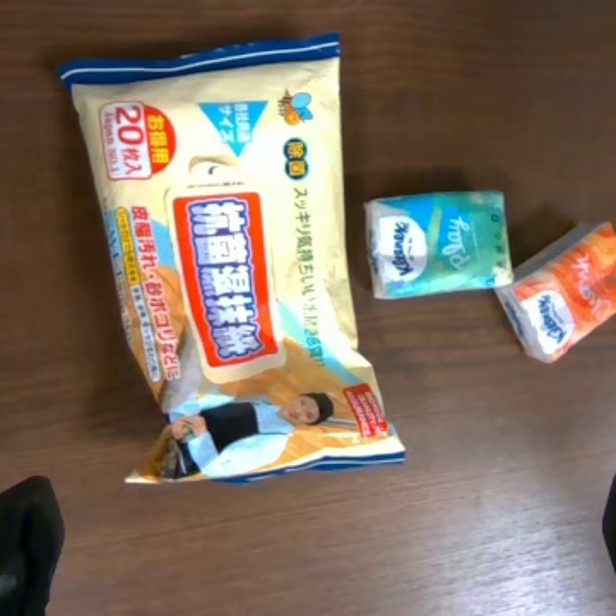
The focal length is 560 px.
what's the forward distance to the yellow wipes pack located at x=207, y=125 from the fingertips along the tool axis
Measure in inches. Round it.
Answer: 8
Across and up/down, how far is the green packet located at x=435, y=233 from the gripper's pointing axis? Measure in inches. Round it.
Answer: right 2; down 1
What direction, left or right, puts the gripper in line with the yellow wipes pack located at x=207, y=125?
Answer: left
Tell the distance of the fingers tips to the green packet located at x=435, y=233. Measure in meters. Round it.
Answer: 0.22
